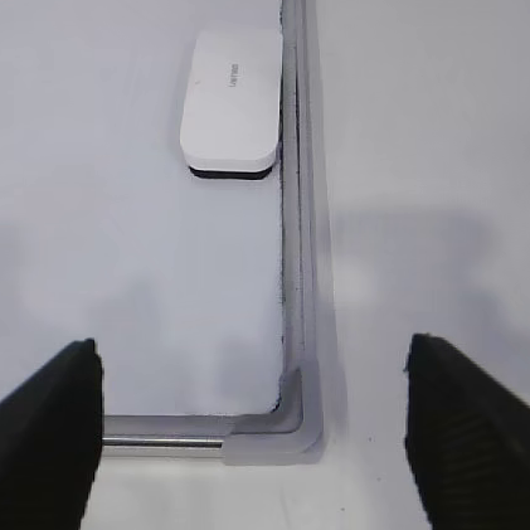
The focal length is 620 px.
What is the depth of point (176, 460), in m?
0.288
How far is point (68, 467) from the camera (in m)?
0.097
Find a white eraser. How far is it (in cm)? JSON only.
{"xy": [232, 110], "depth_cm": 39.3}
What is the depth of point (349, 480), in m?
0.284
